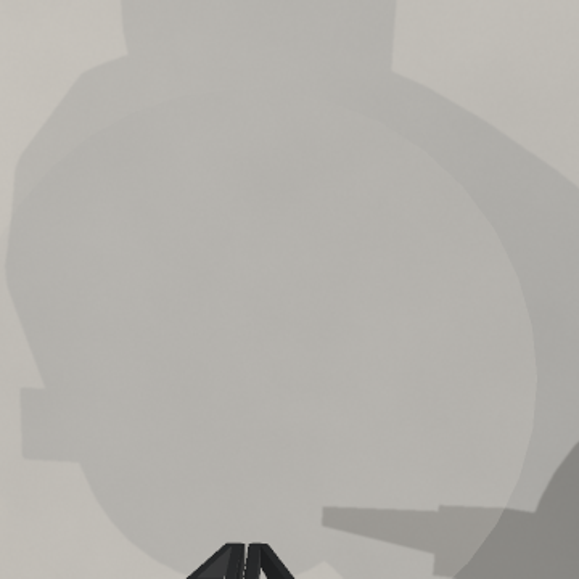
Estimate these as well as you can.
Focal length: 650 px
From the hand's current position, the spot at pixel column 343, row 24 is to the right.
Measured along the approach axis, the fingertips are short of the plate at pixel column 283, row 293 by 2.3 cm.
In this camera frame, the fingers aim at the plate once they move up.
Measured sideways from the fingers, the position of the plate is 0.7 cm right.
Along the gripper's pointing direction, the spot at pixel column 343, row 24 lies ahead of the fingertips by 2.0 cm.
